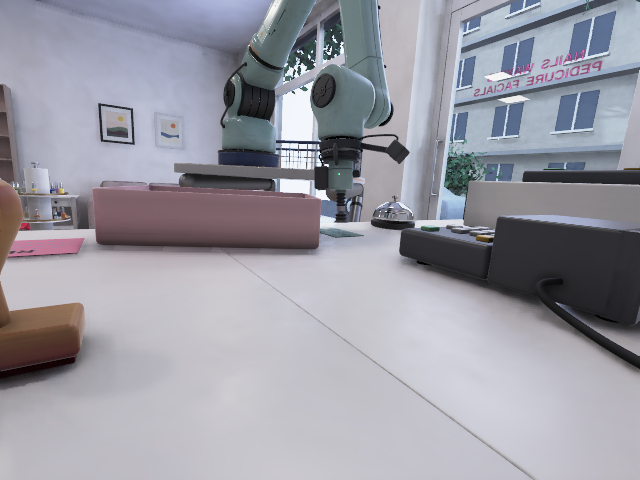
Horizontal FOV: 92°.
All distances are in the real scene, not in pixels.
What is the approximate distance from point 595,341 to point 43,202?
279.7 centimetres

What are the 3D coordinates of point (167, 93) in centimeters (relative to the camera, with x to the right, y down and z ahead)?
(-236.2, -226.9, 480.6)

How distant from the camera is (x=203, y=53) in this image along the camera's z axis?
16.315ft

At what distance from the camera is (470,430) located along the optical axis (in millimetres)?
103

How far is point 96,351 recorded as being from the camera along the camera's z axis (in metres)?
0.135

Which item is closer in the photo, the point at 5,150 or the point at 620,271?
the point at 620,271

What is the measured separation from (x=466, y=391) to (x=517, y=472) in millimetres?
35

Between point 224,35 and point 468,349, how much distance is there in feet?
18.149

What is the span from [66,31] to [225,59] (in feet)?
6.834

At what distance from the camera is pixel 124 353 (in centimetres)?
13.5

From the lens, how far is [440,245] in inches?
11.51

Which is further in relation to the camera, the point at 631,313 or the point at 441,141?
the point at 441,141

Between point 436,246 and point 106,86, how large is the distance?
5.598 meters

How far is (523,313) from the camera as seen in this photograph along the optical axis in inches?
8.11

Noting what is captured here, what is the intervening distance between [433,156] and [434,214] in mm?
444

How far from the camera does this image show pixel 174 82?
4829 mm

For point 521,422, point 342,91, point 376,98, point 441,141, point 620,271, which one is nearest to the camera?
point 521,422

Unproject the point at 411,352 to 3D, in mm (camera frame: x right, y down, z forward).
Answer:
(44, 54, 149)

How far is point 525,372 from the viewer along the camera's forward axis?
0.138 meters

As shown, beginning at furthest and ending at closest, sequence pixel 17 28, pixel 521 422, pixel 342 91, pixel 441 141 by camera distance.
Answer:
pixel 17 28
pixel 441 141
pixel 342 91
pixel 521 422

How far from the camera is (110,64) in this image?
4372 millimetres

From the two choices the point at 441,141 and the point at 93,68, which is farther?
the point at 93,68

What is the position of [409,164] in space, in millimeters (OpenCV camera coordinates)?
(685, -578, 2376)
